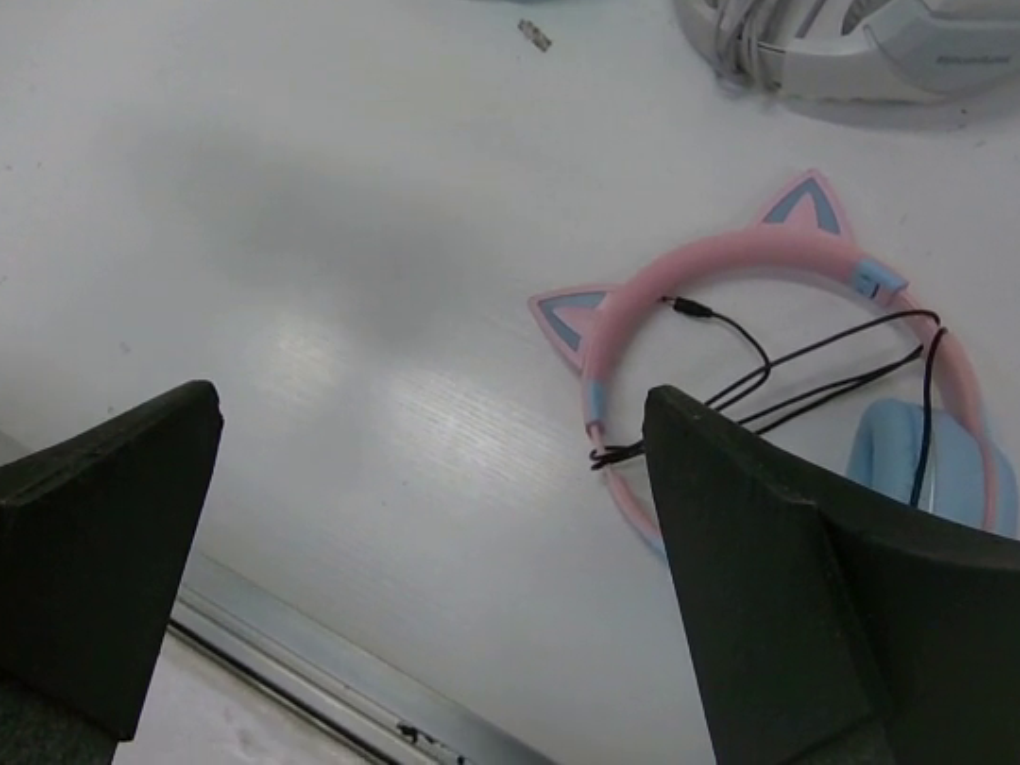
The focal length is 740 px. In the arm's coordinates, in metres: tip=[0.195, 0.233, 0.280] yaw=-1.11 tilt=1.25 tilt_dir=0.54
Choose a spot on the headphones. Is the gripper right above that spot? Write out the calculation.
Headphones: pixel (951, 19)
Where the gripper would land: (563, 519)
Offset right in the picture ≈ 0.206 m
Offset up in the picture ≈ 0.223 m
Picture right, in the arm's axes = (cos(yaw), sin(yaw)) = (cos(-1.11), sin(-1.11)) = (0.445, -0.896)
Picture up, in the arm's axes = (-sin(yaw), cos(yaw)) = (0.896, 0.445)
Move = offset right * picture right + offset up * picture up = 0.206 * (0.445, -0.896) + 0.223 * (0.896, 0.445) = (0.291, -0.085) m
Goal = tip + move = (0.195, 0.233) + (0.291, -0.085) = (0.486, 0.148) m
Length of the move = sqrt(0.291^2 + (-0.085)^2) = 0.303 m
Lined up (within 0.02 m)? 0.303 >= 0.02, so no
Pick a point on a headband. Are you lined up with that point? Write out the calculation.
Headband: pixel (799, 235)
Where the gripper would land: (563, 519)
Offset right in the picture ≈ 0.132 m
Offset up in the picture ≈ 0.137 m
Picture right, in the arm's axes = (cos(yaw), sin(yaw)) = (cos(-1.11), sin(-1.11)) = (0.445, -0.896)
Picture up, in the arm's axes = (-sin(yaw), cos(yaw)) = (0.896, 0.445)
Move = offset right * picture right + offset up * picture up = 0.132 * (0.445, -0.896) + 0.137 * (0.896, 0.445) = (0.181, -0.057) m
Goal = tip + move = (0.195, 0.233) + (0.181, -0.057) = (0.376, 0.176) m
Length of the move = sqrt(0.181^2 + (-0.057)^2) = 0.190 m
Lined up (within 0.02 m)? 0.190 >= 0.02, so no
